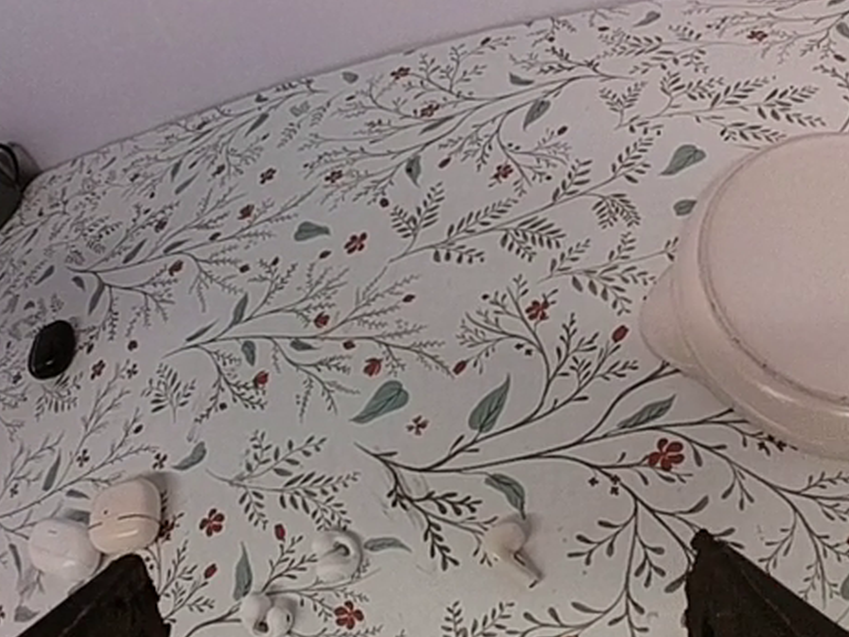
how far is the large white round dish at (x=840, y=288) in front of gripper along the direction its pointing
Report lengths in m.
Roughly 0.144 m.

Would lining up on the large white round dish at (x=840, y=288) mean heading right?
Yes

